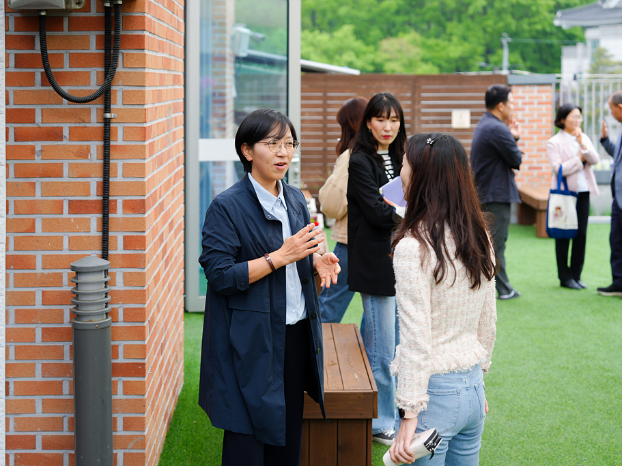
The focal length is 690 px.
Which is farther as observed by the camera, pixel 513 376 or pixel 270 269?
pixel 513 376

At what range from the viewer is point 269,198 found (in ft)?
8.46

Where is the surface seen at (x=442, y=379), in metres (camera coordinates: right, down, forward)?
(0.41, 0.46, 2.17)

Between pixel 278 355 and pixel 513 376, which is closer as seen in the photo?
pixel 278 355

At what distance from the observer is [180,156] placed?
4209mm

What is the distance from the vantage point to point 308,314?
264 cm

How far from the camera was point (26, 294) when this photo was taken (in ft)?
9.20

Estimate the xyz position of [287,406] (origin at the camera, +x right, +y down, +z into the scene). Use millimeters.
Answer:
(-90, 676, 2682)

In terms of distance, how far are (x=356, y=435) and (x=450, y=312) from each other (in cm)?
132

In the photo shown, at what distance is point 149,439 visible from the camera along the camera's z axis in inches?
121

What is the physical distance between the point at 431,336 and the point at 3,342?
1.75 metres

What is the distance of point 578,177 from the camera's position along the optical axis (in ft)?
23.1

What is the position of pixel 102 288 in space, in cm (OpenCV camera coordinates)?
(-82, 22, 270)

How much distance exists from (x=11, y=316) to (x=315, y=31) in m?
37.0

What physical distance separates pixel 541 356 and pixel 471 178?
344 cm

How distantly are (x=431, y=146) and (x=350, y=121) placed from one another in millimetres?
1920

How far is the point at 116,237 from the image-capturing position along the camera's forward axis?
112 inches

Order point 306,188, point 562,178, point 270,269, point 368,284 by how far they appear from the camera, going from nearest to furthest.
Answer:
point 270,269
point 368,284
point 562,178
point 306,188

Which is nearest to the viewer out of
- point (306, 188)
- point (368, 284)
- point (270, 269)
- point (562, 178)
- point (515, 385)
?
point (270, 269)

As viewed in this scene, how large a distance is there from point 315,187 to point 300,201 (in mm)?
9065

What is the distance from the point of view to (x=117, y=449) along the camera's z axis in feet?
9.63

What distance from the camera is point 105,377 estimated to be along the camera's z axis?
2.75m
